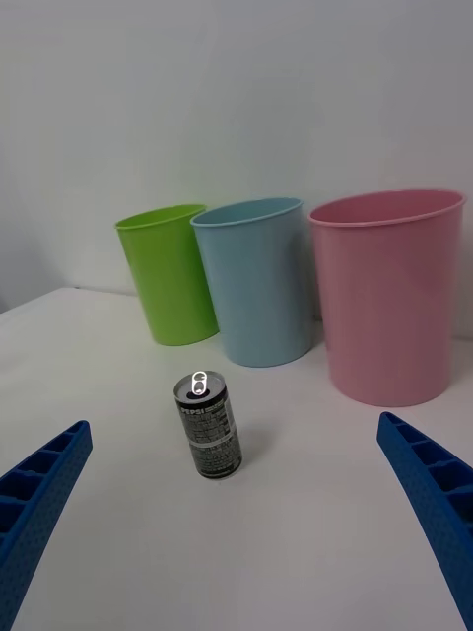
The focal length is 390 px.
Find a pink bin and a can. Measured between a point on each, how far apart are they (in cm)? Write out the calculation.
Pink bin: at (389, 295), depth ≈ 39.6 cm
Can: at (209, 425), depth ≈ 37.4 cm
Offset across the image ≈ 22.3 cm
Depth offset = 39.6 − 37.4 = 2.2 cm
Straight-line distance = √(offset across the image² + depth offset²) = √(22.3² + 2.2²) = 22.4 cm
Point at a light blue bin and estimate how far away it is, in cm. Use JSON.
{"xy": [259, 281], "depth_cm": 52.6}
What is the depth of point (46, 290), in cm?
127.9
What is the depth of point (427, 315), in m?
0.405
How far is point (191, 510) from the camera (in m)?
0.376
